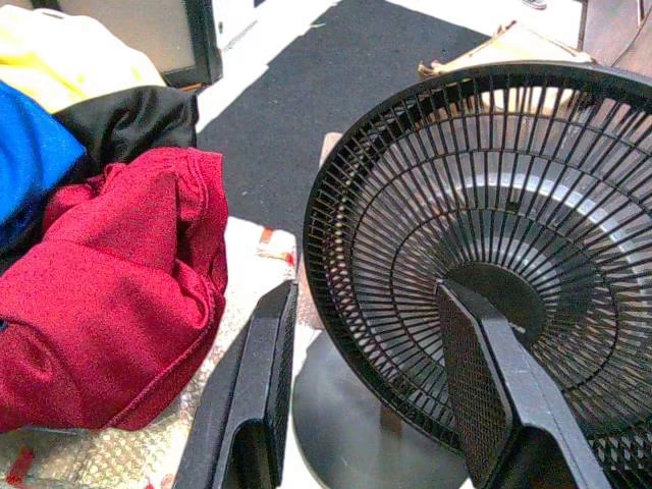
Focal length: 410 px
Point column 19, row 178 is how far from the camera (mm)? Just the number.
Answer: 200
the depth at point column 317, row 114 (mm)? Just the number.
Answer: 1002
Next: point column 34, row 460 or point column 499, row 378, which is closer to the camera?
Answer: point column 499, row 378
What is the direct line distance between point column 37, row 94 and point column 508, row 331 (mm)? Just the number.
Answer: 292
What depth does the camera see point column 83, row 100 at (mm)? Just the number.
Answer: 256
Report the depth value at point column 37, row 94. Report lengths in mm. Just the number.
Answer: 250
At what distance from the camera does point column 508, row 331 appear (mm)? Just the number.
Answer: 83
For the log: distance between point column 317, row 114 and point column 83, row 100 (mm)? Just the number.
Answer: 787
